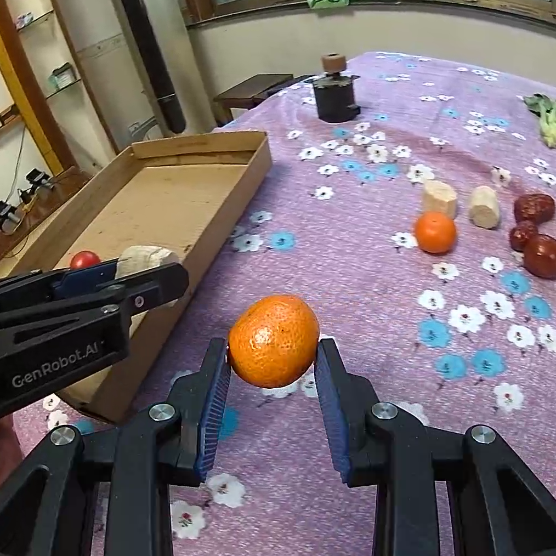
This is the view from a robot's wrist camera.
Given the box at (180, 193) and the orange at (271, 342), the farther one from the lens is the box.
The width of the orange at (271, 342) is 31mm.
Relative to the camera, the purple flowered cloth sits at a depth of 186mm.
